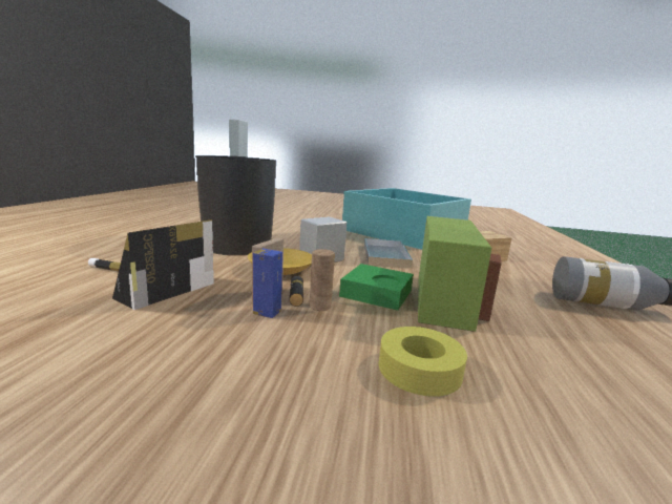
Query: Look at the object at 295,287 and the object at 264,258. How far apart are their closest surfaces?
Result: 1.5cm.
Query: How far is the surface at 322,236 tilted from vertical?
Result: 0 deg.
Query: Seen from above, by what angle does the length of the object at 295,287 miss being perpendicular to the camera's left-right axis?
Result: 6 deg.
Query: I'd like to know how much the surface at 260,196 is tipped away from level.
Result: 88 deg.
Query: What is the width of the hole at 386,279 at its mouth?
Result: 3.2cm.
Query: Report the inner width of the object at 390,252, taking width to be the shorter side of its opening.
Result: 5.7cm.
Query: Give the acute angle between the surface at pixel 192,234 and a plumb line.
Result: 0 deg.
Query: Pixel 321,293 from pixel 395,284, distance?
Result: 8.8cm.
